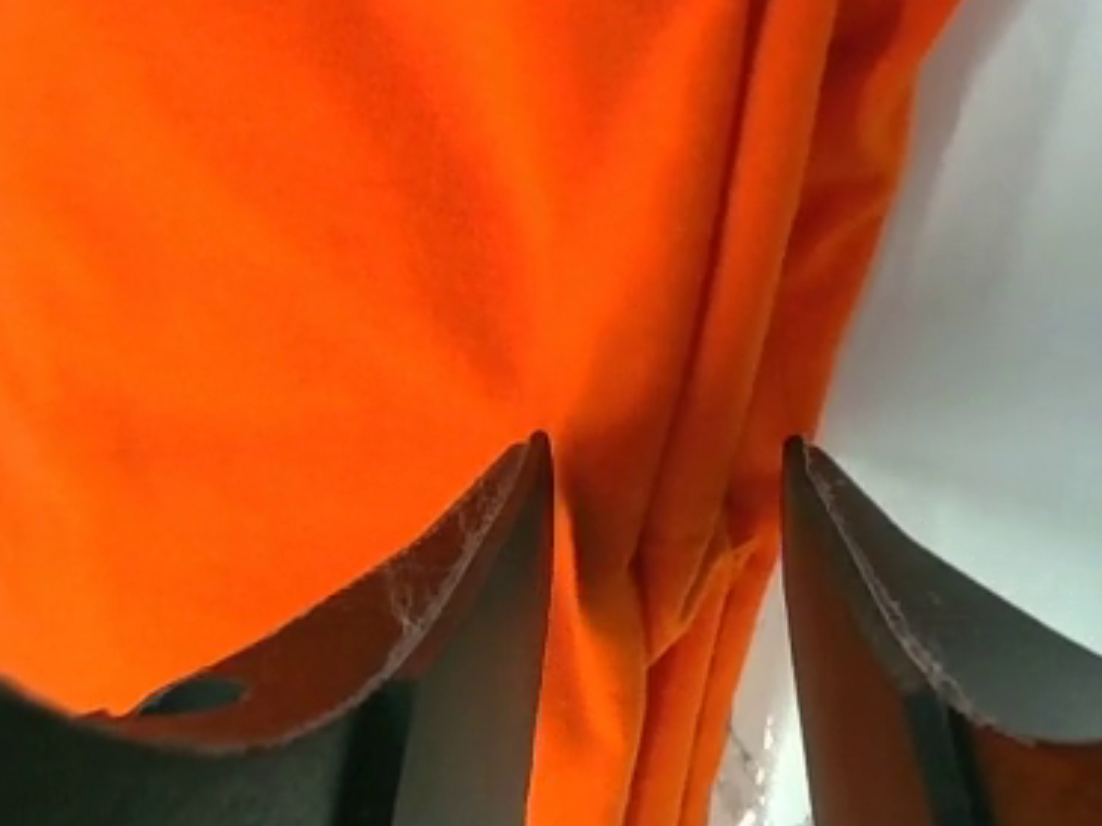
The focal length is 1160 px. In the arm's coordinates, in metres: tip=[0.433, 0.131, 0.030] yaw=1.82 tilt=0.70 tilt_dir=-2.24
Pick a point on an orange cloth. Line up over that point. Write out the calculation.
Orange cloth: pixel (333, 51)
Where the gripper would land: (663, 475)
Offset right in the picture ≈ -0.042 m
Offset up in the picture ≈ 0.053 m
Picture right, in the arm's axes = (cos(yaw), sin(yaw)) = (cos(1.82), sin(1.82)) = (-0.247, 0.969)
Picture up, in the arm's axes = (-sin(yaw), cos(yaw)) = (-0.969, -0.247)
Move = offset right * picture right + offset up * picture up = -0.042 * (-0.247, 0.969) + 0.053 * (-0.969, -0.247) = (-0.041, -0.054) m
New position = tip + move = (0.433, 0.131) + (-0.041, -0.054) = (0.392, 0.077) m
Distance to move = sqrt((-0.041)^2 + (-0.054)^2) = 0.068 m
Lined up to begin with (within 0.02 m)? 0.068 >= 0.02, so no
